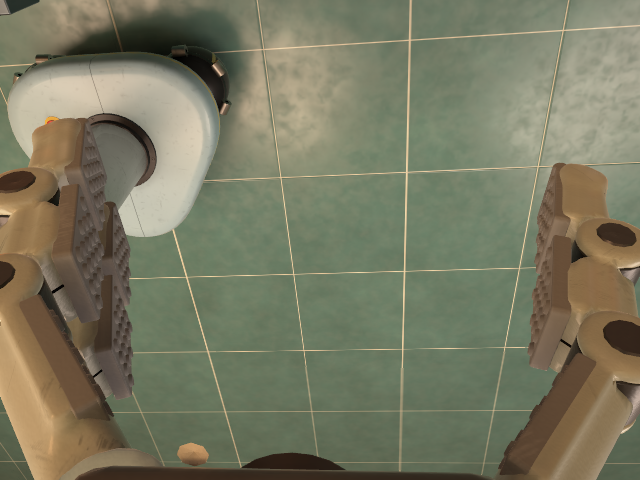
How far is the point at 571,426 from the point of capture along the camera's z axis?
0.259ft

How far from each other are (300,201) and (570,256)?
1542 millimetres

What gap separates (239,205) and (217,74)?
0.486m

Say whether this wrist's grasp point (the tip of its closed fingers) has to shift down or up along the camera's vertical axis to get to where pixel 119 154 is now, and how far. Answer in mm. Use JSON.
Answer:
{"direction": "up", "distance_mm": 175}

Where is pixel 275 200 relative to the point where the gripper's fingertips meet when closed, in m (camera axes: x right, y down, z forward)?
(-0.141, -0.110, 1.499)

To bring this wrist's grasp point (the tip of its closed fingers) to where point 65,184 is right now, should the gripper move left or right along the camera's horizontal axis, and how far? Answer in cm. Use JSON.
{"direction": "left", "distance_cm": 5.8}

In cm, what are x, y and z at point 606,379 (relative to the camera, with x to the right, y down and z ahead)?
(4.7, 2.3, 8.6)

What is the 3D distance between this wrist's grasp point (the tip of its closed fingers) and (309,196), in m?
1.490

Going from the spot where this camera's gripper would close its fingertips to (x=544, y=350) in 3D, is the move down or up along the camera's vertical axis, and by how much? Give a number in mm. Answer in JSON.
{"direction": "down", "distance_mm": 36}

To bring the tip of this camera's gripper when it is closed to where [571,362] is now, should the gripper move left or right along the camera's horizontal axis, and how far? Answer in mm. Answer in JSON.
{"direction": "right", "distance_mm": 41}

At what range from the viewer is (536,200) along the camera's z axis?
159.8 centimetres

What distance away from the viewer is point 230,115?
1488 mm

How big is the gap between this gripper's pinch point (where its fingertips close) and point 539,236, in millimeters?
58

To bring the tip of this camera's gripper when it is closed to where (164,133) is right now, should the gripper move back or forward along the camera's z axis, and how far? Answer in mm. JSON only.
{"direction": "forward", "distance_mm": 1102}

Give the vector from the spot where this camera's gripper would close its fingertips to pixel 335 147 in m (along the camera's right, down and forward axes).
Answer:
(0.044, -0.256, 1.384)

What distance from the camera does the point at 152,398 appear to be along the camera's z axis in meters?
2.254

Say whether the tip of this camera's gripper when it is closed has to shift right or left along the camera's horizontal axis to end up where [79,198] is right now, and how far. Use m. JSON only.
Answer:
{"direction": "left", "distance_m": 0.051}

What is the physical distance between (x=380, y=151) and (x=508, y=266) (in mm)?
611

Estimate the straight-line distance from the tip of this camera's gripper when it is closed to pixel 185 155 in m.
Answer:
1.195

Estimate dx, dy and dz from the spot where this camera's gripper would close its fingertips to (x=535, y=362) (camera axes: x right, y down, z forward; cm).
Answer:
(4.3, 3.9, -3.8)
